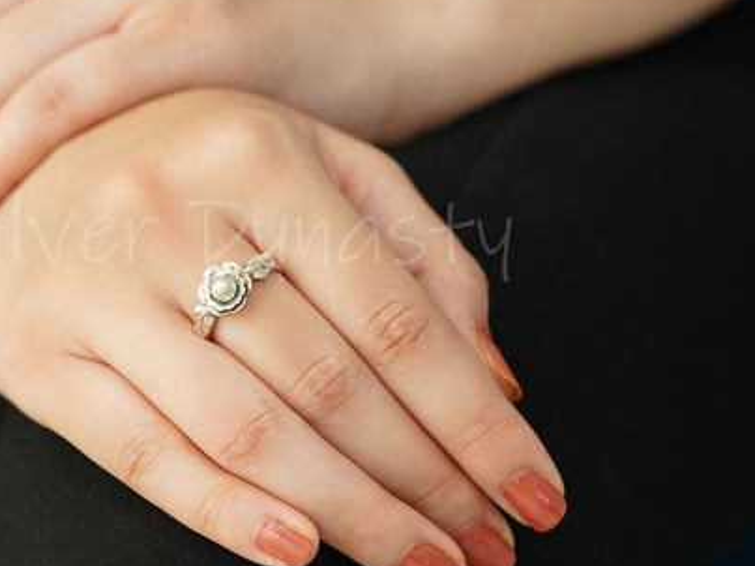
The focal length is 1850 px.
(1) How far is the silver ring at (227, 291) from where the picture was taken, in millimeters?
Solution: That's 343 millimeters.
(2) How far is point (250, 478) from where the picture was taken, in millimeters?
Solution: That's 341 millimeters.
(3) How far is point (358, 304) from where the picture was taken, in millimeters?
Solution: That's 346 millimeters.
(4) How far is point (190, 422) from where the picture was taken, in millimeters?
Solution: That's 341 millimeters.
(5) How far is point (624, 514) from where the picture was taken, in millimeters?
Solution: That's 367 millimeters.
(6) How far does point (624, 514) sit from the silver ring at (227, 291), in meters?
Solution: They're about 0.09 meters apart.
